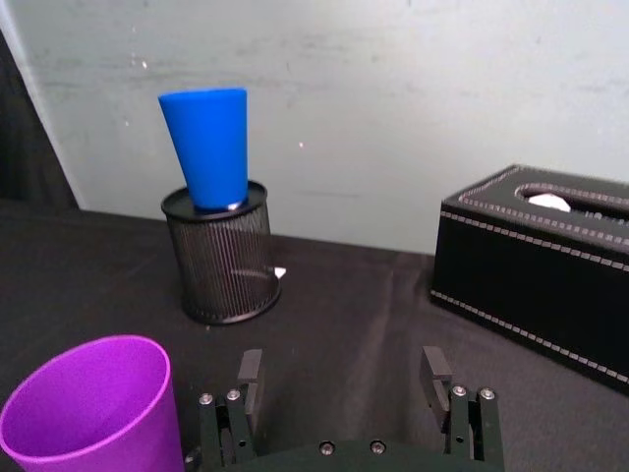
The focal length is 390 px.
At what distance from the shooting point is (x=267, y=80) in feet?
2.180

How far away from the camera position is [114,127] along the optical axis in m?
0.845

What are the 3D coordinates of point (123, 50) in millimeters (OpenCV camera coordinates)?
(-371, -363, 747)

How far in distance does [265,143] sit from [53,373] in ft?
1.951

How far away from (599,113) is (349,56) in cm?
35.6

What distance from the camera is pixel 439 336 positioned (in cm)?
29.5

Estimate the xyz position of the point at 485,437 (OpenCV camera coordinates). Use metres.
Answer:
(0.055, 0.064, 0.123)

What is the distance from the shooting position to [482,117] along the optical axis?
566mm

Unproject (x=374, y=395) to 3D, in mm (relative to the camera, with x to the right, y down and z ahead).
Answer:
(39, 102, 248)

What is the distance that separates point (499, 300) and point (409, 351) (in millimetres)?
76

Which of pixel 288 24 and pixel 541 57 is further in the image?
pixel 288 24

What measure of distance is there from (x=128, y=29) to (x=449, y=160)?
63.6cm

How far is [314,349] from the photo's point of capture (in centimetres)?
28.9

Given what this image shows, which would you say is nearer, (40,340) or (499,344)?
(499,344)

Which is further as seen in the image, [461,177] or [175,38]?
[175,38]

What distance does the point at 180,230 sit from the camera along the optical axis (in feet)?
0.947

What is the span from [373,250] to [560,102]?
0.349 metres

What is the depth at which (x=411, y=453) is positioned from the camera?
104 millimetres

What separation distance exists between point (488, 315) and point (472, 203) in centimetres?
8.8

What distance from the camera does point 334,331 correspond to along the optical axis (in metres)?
0.305

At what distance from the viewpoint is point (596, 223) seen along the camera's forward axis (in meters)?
0.244

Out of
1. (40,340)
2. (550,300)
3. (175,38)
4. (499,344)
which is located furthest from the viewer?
(175,38)

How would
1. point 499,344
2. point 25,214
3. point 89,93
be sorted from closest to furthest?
point 499,344 < point 25,214 < point 89,93
